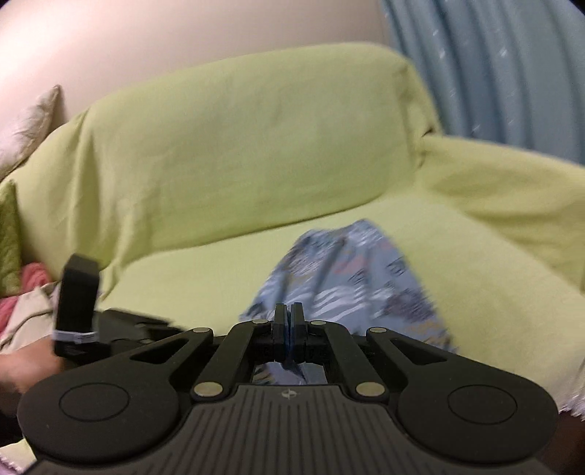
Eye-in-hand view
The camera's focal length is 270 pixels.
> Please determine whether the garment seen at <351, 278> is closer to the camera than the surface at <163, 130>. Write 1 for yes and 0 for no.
1
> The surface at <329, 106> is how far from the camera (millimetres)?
571
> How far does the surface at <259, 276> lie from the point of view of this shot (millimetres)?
464
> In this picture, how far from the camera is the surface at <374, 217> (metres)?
0.585
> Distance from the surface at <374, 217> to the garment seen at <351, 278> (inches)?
11.0
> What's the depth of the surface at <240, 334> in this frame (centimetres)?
8.9
